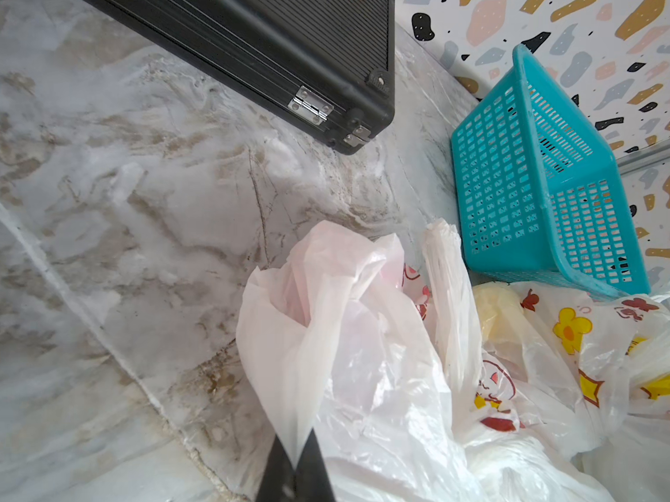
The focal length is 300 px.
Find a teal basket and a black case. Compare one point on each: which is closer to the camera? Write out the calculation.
Teal basket: pixel (548, 227), depth ≈ 27.0 cm
Black case: pixel (301, 52), depth ≈ 20.6 cm
Comparison: 20.6 < 27.0
Closer to the camera: black case
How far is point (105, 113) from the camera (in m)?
0.184
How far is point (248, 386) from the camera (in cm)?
19.9
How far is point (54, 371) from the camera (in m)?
0.149
